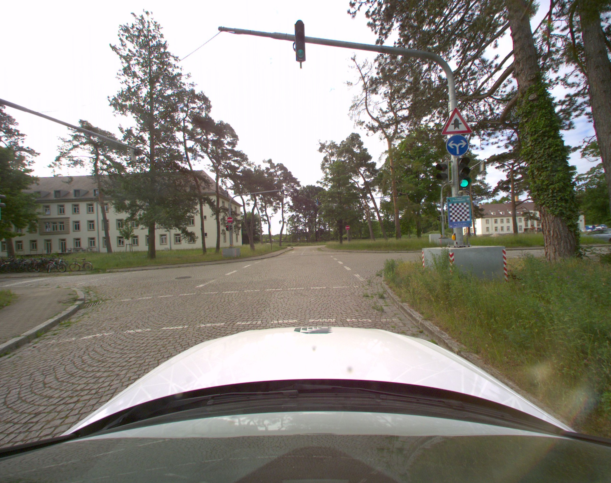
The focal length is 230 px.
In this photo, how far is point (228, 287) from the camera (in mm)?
8132

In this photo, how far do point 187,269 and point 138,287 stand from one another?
6.15 m

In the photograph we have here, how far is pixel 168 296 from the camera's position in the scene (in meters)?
7.15

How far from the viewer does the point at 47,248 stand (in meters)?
47.1

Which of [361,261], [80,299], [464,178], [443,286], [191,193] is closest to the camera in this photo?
[443,286]

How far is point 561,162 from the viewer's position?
6660 millimetres

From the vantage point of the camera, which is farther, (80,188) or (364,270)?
(80,188)

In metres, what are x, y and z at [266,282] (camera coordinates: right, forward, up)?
(-1.62, 8.64, -1.57)

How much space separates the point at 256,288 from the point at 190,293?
209cm

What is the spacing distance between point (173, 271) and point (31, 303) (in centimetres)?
728

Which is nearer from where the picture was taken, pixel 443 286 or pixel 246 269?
pixel 443 286

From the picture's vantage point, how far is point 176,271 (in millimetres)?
14148

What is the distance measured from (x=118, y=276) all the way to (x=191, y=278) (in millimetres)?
6173

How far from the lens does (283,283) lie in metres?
8.23

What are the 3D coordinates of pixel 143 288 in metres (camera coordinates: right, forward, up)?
(-6.61, 9.09, -1.91)

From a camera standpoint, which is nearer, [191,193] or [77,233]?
[191,193]

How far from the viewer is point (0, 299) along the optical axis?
691cm

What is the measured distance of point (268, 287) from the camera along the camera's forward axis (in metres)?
7.63

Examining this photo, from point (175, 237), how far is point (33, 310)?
1790 inches

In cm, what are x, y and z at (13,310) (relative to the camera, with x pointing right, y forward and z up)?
(-813, 626, -190)

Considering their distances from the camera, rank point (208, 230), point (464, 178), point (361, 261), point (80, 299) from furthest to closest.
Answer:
1. point (208, 230)
2. point (361, 261)
3. point (80, 299)
4. point (464, 178)

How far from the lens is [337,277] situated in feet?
29.9

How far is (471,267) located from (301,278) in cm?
573
